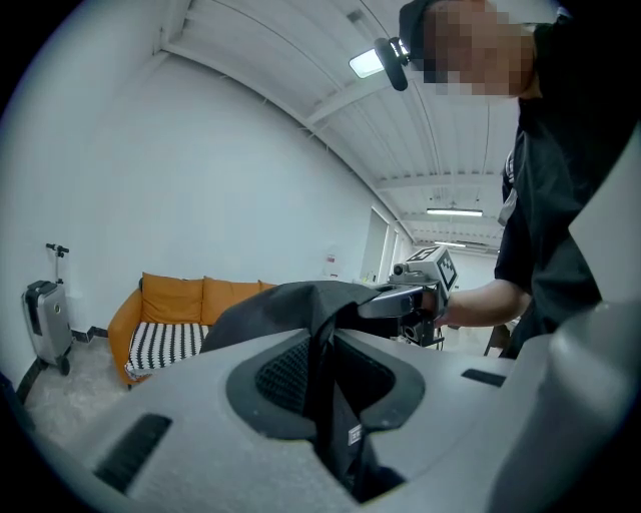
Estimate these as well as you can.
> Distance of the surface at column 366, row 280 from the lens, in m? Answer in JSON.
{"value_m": 3.235}
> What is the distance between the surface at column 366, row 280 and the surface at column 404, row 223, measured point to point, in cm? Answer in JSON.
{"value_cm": 250.1}
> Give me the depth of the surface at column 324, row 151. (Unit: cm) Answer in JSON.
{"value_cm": 192.2}
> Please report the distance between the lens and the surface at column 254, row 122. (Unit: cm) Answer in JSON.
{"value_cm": 120.0}
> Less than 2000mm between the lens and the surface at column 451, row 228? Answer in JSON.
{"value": false}
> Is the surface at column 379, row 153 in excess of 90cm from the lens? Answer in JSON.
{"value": true}
